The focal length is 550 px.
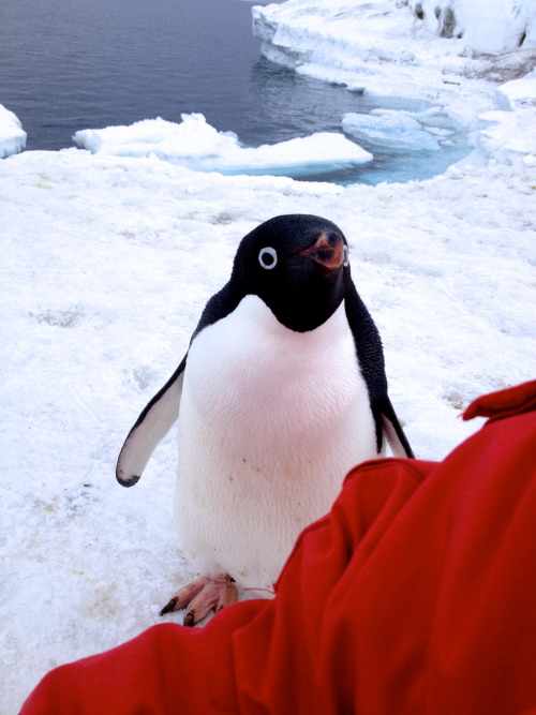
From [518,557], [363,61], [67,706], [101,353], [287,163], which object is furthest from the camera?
[363,61]

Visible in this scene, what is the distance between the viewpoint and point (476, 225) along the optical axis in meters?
3.85

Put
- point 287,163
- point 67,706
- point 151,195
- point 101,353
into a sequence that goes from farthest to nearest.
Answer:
point 287,163, point 151,195, point 101,353, point 67,706

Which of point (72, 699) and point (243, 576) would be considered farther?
point (243, 576)

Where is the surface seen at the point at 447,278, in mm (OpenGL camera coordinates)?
(994, 439, -3039)

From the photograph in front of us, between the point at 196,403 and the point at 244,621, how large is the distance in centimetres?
60

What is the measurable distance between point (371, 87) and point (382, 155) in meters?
8.75

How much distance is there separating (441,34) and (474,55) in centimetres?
264

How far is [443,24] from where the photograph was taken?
20578 millimetres

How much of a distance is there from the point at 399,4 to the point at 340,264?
26946 mm

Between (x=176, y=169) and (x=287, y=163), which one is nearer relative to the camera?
(x=176, y=169)

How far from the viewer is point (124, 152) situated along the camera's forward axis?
802 centimetres

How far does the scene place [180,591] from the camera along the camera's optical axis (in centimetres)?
127

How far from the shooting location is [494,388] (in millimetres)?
2109

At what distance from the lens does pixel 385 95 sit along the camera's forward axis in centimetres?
1831

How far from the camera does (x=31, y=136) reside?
12984 millimetres

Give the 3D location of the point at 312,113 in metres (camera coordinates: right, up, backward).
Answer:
(1.44, 7.90, -17.73)

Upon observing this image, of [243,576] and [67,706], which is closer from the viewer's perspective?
[67,706]

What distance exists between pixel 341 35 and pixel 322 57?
3.43 feet

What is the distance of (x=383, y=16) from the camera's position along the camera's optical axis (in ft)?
75.5

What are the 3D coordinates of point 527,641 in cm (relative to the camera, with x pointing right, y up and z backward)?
(20, -21, -41)

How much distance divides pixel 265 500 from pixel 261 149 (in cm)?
922

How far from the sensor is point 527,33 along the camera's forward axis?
18484mm
